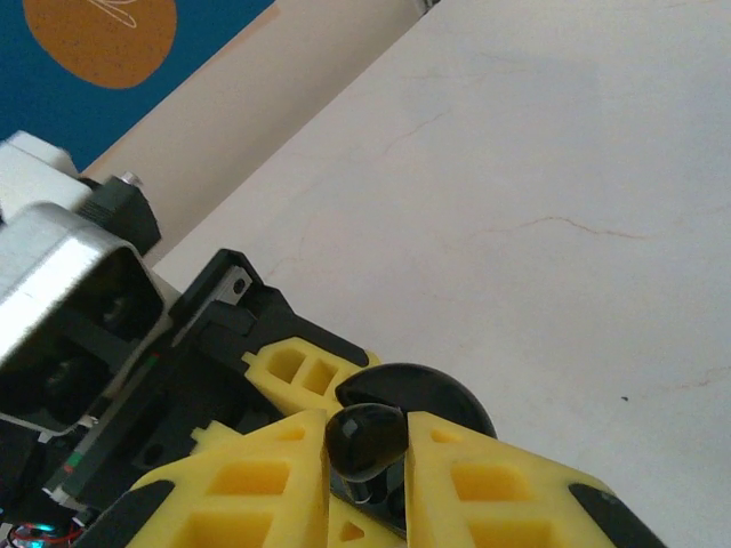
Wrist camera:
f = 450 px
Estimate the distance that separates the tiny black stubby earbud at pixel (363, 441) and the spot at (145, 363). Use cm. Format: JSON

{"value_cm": 9.4}

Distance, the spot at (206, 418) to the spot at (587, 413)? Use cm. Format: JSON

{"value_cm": 23.0}

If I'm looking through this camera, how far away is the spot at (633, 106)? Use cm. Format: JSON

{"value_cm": 38.7}

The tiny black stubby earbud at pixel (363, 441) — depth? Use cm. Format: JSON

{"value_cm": 8.3}

